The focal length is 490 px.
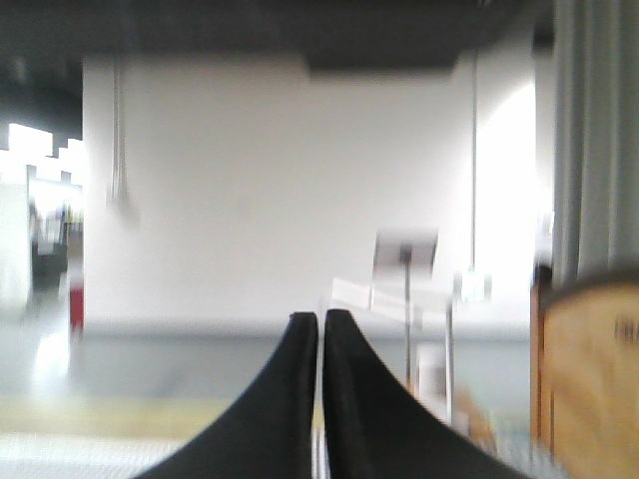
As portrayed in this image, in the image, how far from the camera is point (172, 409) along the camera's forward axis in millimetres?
3234

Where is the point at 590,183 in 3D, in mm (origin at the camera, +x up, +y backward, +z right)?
(118, -1426, 761)

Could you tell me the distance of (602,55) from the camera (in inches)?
57.20

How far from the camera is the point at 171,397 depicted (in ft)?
11.33

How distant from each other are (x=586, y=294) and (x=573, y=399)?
298 millimetres

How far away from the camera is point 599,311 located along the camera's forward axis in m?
1.20

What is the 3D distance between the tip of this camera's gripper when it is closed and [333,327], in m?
0.02

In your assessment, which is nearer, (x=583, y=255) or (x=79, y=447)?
(x=583, y=255)

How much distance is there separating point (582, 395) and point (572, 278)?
29.7 cm

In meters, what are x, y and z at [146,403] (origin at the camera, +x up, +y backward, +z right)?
(-1.211, -3.353, -1.192)

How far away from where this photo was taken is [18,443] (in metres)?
1.60

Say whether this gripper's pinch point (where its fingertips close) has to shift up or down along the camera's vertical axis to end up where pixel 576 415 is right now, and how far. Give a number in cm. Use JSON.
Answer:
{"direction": "down", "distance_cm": 47.2}

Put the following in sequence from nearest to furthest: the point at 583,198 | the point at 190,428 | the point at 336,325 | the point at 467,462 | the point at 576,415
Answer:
the point at 467,462 → the point at 336,325 → the point at 576,415 → the point at 583,198 → the point at 190,428

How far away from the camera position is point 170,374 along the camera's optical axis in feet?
12.90

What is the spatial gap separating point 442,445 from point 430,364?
2051 millimetres

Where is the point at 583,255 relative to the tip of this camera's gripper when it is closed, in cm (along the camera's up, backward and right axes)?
(-5.5, -121.3, 69.3)

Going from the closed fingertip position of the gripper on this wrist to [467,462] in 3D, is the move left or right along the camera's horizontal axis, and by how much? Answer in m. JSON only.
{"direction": "right", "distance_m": 0.018}

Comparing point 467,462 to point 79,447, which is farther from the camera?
point 79,447

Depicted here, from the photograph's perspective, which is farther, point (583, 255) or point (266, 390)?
point (583, 255)

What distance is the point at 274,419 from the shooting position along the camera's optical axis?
0.236 ft

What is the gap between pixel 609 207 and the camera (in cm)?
133.0

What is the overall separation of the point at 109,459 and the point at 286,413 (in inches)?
68.75

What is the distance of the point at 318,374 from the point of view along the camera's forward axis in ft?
0.33

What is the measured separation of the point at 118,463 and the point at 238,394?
2.05m

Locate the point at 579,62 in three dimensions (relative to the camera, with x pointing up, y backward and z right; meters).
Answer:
(0.500, -1.541, 0.788)

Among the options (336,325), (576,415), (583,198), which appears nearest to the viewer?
(336,325)

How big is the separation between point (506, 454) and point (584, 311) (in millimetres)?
505
